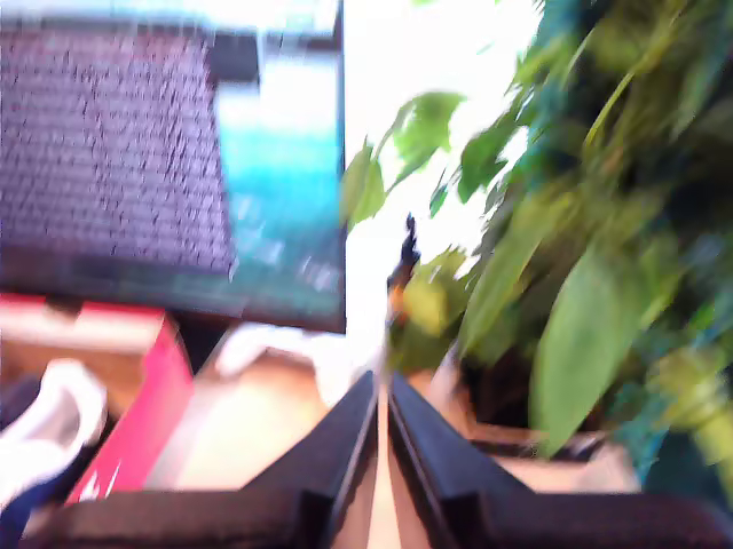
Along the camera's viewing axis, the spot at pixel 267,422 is 539mm out.
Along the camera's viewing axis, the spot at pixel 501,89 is 453mm out.
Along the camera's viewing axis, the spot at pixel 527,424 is 502mm out.
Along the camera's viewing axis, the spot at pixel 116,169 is 437mm out.
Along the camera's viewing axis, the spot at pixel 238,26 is 364mm out.
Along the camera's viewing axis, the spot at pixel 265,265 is 455mm out.
